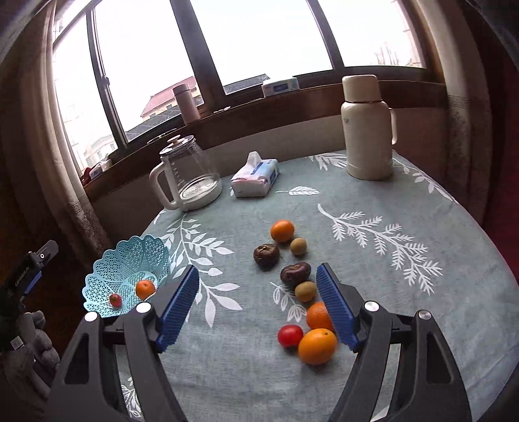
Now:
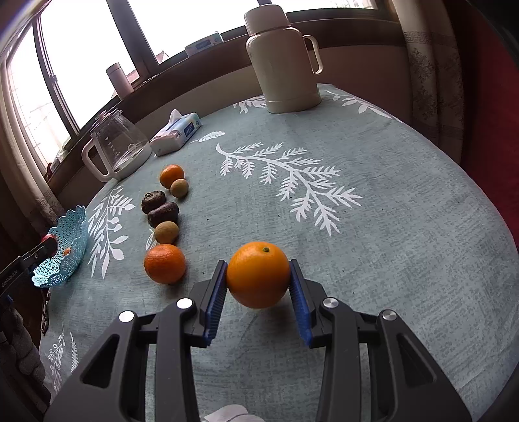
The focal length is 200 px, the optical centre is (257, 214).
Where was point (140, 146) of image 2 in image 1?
[210, 180]
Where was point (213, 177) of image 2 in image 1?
[329, 240]
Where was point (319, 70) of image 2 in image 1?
[394, 141]
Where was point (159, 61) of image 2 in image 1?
[226, 92]
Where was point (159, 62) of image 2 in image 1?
[226, 93]
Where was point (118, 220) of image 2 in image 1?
[212, 262]
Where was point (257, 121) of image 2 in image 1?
[348, 186]
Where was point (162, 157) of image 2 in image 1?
[246, 201]
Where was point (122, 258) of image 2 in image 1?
[239, 308]
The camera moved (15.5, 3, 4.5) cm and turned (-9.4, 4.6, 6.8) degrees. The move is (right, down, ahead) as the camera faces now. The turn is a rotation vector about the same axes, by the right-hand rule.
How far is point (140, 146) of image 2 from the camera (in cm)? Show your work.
Same point in image 1: (210, 180)
Lens distortion: too large to triangulate
Depth ~ 48.3 cm
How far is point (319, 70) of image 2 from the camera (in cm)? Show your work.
Same point in image 1: (394, 141)
Lens distortion: too large to triangulate
Depth ~ 35.5 cm
